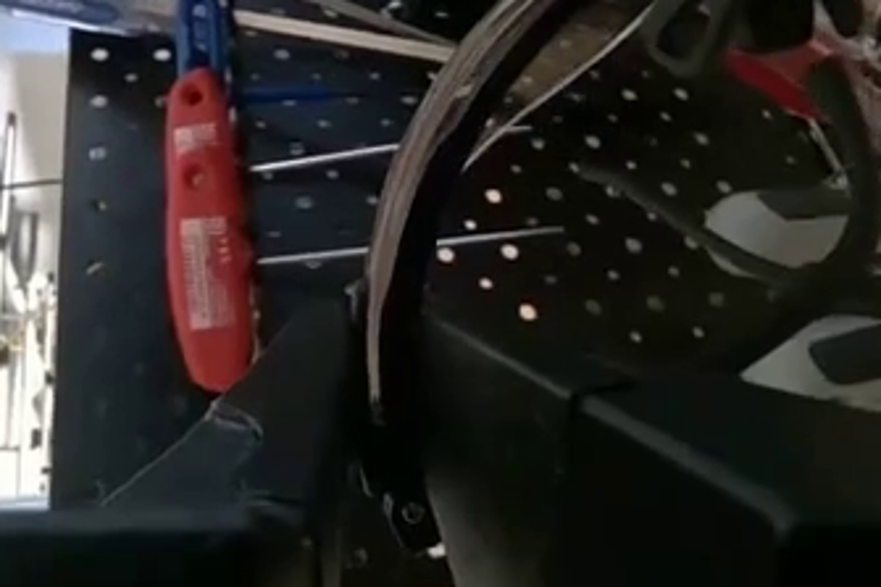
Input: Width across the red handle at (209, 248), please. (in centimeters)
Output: Approximately 2.4 centimeters.
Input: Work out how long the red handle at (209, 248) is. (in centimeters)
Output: Approximately 11.2 centimeters.
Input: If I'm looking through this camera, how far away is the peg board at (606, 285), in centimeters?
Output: Approximately 30.0 centimeters.
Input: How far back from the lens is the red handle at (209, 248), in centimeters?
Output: Approximately 26.8 centimeters.
